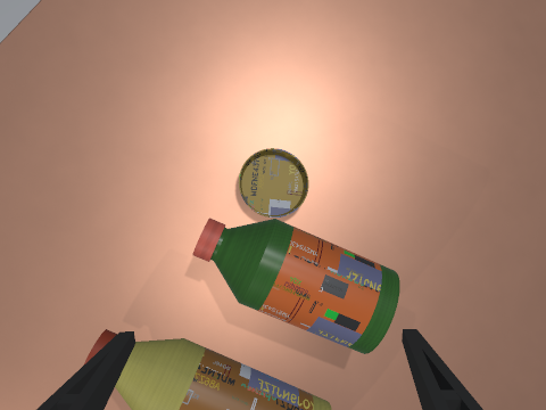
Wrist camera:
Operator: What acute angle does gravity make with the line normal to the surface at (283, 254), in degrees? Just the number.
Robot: 14
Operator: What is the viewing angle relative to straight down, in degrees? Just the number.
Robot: 12
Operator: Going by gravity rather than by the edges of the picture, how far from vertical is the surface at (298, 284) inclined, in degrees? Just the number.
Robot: 79
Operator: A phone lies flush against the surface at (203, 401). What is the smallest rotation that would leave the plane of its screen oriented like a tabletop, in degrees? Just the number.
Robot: 7
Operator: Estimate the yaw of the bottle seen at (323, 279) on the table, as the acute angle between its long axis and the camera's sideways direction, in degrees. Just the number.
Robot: 23
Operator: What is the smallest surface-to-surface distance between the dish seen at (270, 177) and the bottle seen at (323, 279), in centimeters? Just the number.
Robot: 1.0
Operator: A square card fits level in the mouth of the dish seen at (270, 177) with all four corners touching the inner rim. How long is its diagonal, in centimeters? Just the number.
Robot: 5.7
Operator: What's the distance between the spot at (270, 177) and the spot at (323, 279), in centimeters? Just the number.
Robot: 11.2
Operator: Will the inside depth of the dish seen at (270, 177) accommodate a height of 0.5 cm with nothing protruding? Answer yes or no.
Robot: yes
